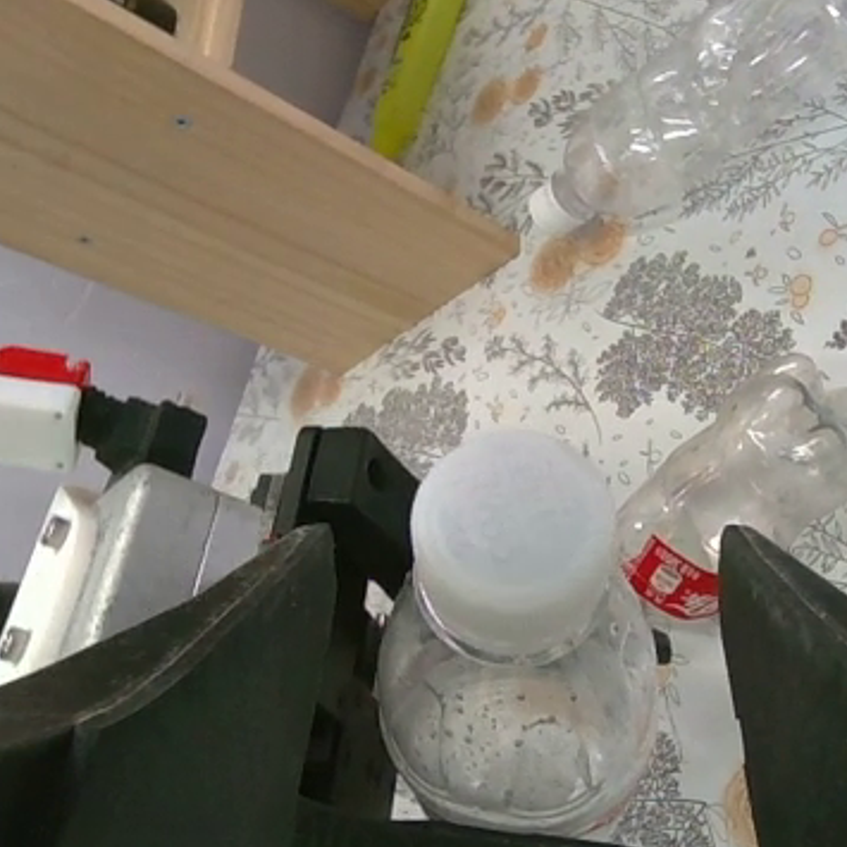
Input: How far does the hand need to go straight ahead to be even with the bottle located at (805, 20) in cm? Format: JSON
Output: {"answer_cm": 33.8}
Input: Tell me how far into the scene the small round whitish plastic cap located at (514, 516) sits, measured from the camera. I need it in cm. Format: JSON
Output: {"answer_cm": 14.4}
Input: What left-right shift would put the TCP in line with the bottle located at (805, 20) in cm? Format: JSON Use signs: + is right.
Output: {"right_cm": 12.5}
